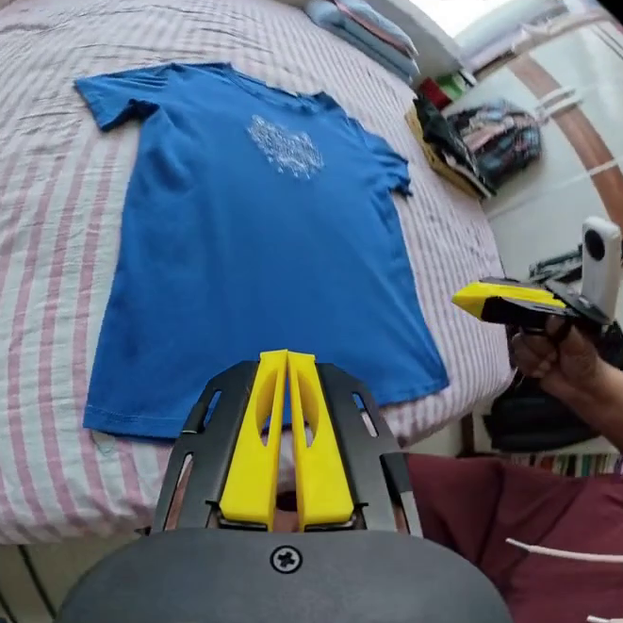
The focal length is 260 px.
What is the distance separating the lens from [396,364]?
0.503 metres

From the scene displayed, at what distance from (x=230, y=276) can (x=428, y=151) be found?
1.112 m

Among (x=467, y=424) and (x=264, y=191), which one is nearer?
(x=264, y=191)

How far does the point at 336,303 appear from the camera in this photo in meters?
0.466

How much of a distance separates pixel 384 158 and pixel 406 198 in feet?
0.476

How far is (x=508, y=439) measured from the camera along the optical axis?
1.417 metres

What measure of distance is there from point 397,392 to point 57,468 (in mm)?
541

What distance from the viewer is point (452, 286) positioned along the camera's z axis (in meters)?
0.771

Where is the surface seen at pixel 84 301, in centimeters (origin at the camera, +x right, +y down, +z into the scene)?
(-28.5, -2.5, 25.8)

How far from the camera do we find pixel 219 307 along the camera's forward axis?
355 mm

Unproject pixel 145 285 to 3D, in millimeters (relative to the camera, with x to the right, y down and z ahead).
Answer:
(-221, -42, 313)

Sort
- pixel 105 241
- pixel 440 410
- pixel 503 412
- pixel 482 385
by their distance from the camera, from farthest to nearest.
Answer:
pixel 503 412 > pixel 482 385 > pixel 440 410 > pixel 105 241

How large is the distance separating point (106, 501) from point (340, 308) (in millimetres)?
454

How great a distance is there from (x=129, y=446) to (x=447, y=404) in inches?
25.40

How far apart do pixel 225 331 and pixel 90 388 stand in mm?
190

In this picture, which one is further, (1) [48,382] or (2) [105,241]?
(2) [105,241]

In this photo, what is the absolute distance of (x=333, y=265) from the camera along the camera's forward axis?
0.487 m

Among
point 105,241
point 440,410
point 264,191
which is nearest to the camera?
point 105,241

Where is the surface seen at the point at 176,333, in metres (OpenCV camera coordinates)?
(-0.175, 0.025, 0.315)

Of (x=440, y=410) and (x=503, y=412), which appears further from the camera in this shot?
(x=503, y=412)

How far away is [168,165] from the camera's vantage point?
0.347 meters

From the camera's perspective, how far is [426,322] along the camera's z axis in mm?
629

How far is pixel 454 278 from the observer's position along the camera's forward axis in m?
0.791
